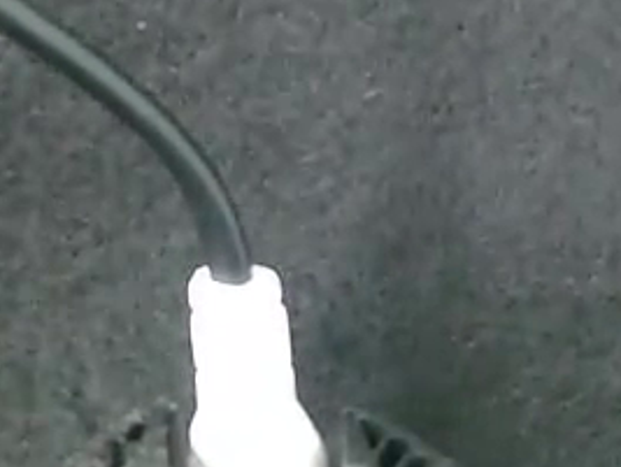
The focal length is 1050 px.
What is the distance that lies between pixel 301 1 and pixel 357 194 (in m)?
0.027

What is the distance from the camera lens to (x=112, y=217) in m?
0.145

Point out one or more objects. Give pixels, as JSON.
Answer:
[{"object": "white two-prong plug", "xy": [236, 354]}]

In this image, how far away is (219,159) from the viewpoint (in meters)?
0.144

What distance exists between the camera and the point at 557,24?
0.459 feet

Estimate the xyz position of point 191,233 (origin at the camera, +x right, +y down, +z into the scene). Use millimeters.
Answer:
(-16, 0, 144)

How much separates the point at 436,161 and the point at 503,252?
0.59 inches

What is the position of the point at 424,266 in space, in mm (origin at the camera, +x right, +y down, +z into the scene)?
(15, 4, 141)

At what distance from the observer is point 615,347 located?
13.8cm

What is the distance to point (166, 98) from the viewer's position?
0.474 ft

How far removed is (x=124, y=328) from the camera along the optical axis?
14.4 centimetres

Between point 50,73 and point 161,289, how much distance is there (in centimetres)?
3.3

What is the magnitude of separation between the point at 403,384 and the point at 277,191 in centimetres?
3.1

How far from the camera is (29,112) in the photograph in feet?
0.481

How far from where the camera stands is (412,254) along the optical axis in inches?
5.54
